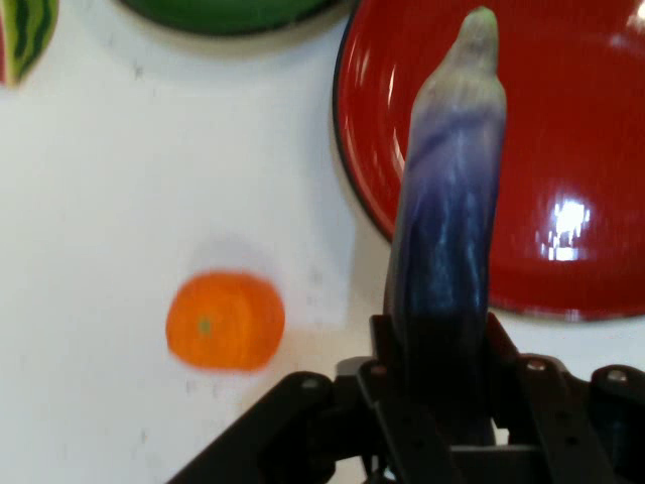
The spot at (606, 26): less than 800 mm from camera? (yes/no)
yes
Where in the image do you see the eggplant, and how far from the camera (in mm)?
(447, 221), 154 mm
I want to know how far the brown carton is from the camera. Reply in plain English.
I don't see any brown carton in this image.
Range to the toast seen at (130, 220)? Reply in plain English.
I don't see the toast anywhere in the frame.
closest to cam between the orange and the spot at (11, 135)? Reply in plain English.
The orange, it seems.
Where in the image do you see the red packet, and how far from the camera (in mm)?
No red packet in view, so I can't say.
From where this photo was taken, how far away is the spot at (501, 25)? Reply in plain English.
Roughly 350 mm from the viewpoint.
